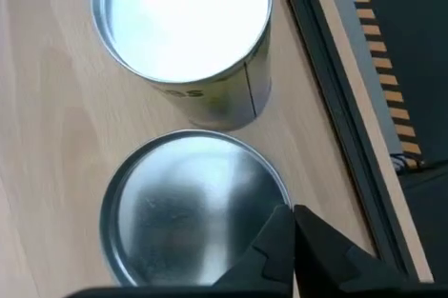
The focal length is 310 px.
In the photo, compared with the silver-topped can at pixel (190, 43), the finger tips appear lower.
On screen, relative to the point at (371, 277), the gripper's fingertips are higher.
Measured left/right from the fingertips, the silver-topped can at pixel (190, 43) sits 3.8cm to the left.
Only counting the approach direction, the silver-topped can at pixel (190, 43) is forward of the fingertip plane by 2.5cm.
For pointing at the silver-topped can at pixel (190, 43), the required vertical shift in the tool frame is up.
